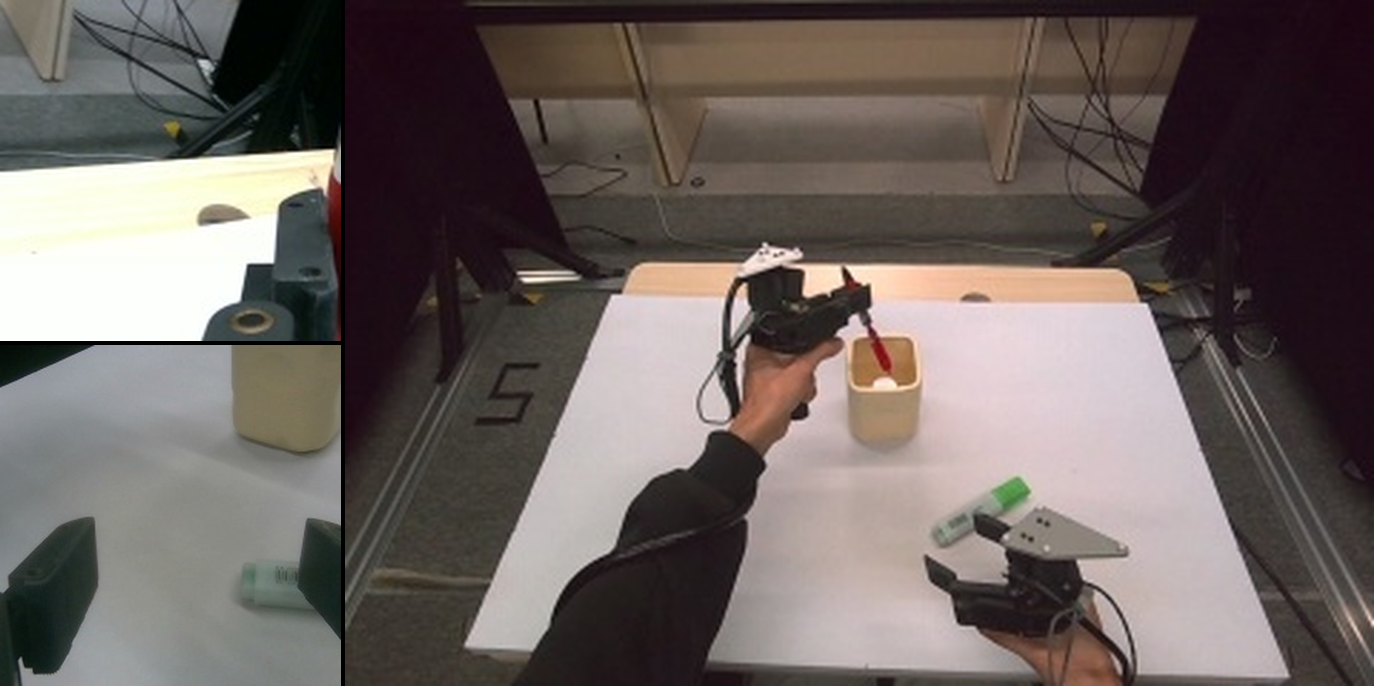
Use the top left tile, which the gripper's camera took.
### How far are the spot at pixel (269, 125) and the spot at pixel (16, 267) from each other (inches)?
~49.7 inches.

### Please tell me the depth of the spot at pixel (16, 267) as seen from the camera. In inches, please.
~13.2 inches.

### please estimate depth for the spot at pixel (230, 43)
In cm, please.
~171.1 centimetres.

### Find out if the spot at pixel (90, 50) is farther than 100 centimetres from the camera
Yes.

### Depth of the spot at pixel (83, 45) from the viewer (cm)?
~204.9 centimetres.

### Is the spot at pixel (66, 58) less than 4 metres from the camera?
Yes.

